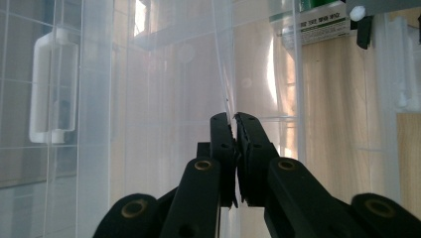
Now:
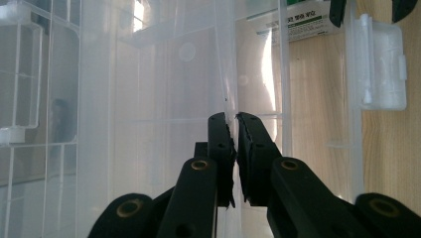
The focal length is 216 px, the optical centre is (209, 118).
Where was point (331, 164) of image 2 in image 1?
[353, 167]
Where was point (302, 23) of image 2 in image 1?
[324, 25]
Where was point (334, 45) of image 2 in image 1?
[355, 46]
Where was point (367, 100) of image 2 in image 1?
[402, 103]
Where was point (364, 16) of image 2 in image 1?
[398, 18]
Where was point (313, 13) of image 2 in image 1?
[337, 15]
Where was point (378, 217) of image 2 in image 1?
on the gripper
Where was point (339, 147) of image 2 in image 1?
[361, 150]
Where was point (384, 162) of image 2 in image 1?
[410, 165]
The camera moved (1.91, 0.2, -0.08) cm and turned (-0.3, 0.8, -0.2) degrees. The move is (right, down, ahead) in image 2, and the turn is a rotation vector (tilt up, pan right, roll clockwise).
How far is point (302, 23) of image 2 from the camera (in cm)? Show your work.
In image 1: (324, 25)
Lens distortion: small
Without the rotation = (324, 25) rotated by (0.3, -0.8, 0.2) degrees = (321, 25)
Shift in x = 321 − 302 = 19 px
Pixels from centre = 321 − 209 = 112 px
Depth = (focal length × move right − pixels from centre × move ahead) / shift = (216 × 1.91 − 112 × (-0.08)) / 19 = (412.56 − (-8.96)) / 19 = 421.52 / 19 = 22.2 cm
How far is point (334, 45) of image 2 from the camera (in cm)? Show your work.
In image 1: (355, 46)
Lens distortion: small
Without the rotation = (355, 46) rotated by (0.3, -0.8, 0.2) degrees = (351, 46)
Shift in x = 351 − 334 = 17 px
Pixels from centre = 351 − 209 = 142 px
Depth = (focal length × move right − pixels from centre × move ahead) / shift = (216 × 1.91 − 142 × (-0.08)) / 17 = (412.56 − (-11.36)) / 17 = 423.92 / 17 = 24.9 cm
